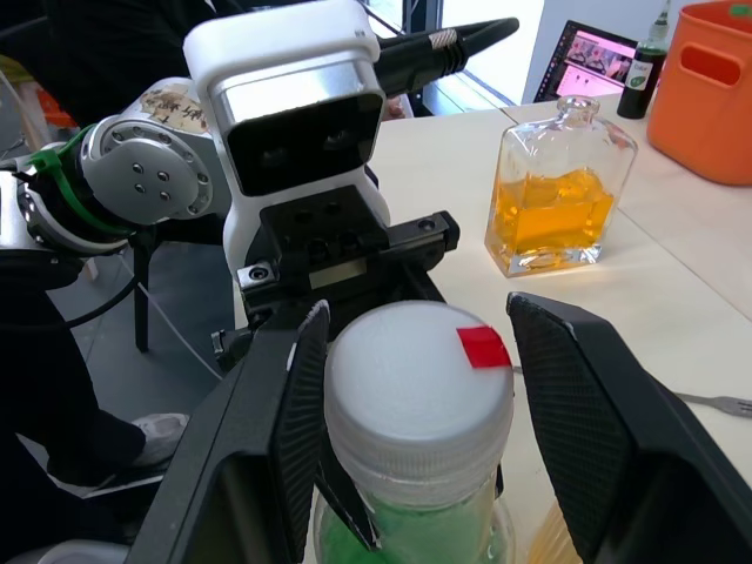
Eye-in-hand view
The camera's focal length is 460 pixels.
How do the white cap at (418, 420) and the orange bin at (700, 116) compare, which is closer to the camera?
the white cap

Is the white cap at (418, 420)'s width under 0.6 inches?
nope

